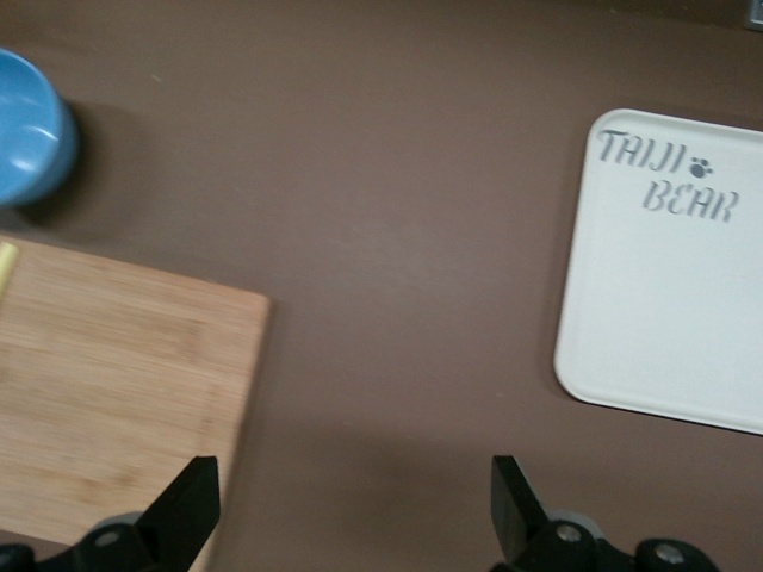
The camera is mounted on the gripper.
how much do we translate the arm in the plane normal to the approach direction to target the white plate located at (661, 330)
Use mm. Just 254 millimeters right and 6 millimeters up.
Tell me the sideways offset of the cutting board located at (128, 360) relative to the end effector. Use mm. That's 213 millimeters left.
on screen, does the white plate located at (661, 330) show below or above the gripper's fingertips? In the photo, the white plate located at (661, 330) is above the gripper's fingertips.
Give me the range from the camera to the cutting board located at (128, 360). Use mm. The camera is 398 millimeters from the cutting board located at (128, 360).
